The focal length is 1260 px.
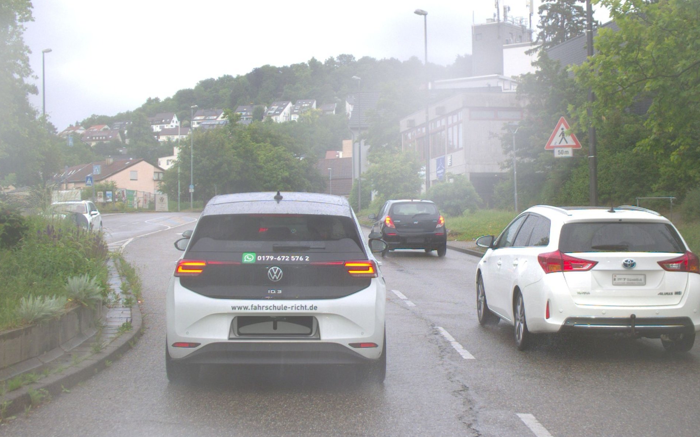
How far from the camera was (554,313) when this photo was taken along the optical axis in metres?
11.5

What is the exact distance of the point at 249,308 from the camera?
921cm

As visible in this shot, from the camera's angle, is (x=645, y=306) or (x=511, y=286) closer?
(x=645, y=306)

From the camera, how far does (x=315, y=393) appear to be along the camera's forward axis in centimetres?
947

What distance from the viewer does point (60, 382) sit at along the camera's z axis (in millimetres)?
9573

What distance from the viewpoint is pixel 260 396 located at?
9553 millimetres

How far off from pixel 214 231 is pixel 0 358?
185 centimetres

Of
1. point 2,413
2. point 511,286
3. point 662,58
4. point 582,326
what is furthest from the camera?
point 662,58

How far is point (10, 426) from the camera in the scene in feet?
26.9

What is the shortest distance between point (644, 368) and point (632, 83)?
16.1 m

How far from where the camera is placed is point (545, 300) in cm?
1169

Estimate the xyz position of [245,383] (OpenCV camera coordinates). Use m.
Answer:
(-0.82, 1.28, 9.87)

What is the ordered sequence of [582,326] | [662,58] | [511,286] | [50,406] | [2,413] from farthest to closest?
[662,58]
[511,286]
[582,326]
[50,406]
[2,413]

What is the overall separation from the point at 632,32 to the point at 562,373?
1544cm

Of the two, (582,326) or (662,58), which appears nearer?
(582,326)

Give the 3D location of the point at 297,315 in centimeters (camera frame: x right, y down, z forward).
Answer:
(-38, 70, 918)

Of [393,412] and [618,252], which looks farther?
[618,252]

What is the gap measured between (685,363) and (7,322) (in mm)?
6120

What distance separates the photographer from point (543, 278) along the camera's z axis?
11952 mm

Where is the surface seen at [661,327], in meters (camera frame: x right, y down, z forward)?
(2.78, 0.97, 11.25)

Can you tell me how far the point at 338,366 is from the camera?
919 cm

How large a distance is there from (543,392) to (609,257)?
4.86ft

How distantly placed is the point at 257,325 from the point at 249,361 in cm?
27
